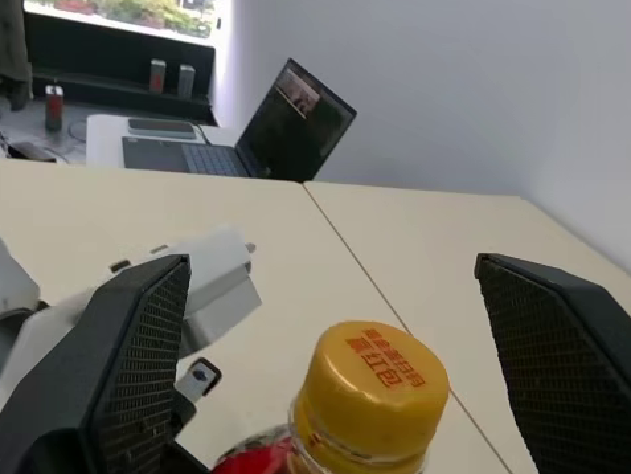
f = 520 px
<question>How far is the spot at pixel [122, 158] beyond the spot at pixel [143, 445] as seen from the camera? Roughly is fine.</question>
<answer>793 millimetres</answer>
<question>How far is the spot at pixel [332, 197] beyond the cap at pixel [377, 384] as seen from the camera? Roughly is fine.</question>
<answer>530 millimetres</answer>
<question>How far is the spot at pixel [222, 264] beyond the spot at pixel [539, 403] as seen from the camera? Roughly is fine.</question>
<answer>51 millimetres</answer>
